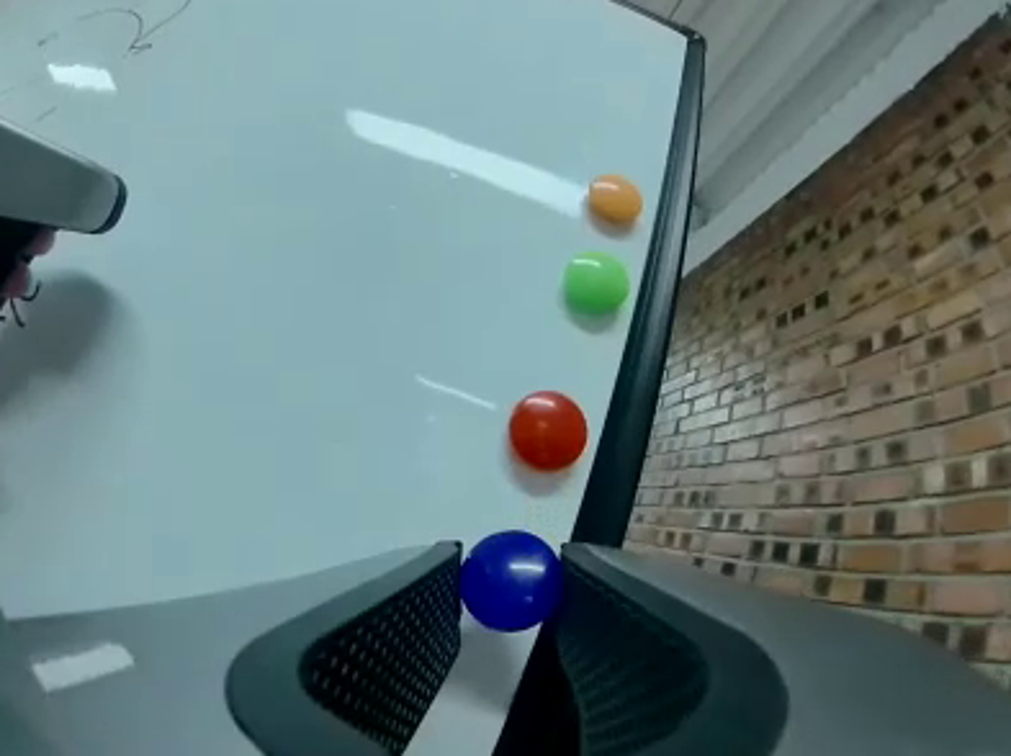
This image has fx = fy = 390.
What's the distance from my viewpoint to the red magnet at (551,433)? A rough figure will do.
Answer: About 5 in from the camera.
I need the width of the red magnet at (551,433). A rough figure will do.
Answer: My estimate is 1 in.
